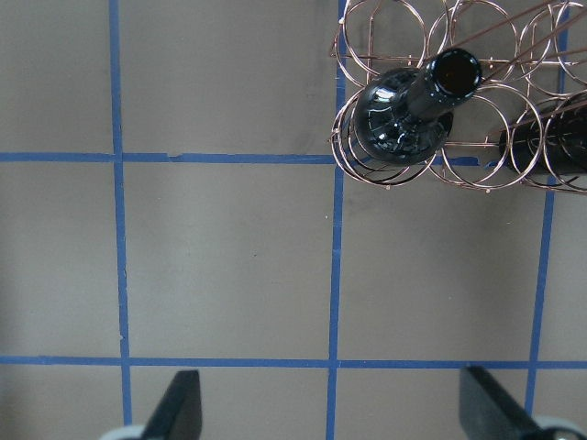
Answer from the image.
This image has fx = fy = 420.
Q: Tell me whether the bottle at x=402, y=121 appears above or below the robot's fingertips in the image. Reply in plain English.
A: In the image, the bottle at x=402, y=121 is above the robot's fingertips.
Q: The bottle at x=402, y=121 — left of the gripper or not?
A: No.
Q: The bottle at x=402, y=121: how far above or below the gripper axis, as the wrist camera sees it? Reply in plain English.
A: Looking through the wrist camera, the vertical separation between the gripper's forward line and the bottle at x=402, y=121 is 11.3 centimeters up.
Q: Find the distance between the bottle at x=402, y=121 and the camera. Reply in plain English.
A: The bottle at x=402, y=121 sits 28.3 centimeters from the camera.
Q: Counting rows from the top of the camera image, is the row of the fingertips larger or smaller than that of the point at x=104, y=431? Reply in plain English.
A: The row number is smaller for the fingertips.
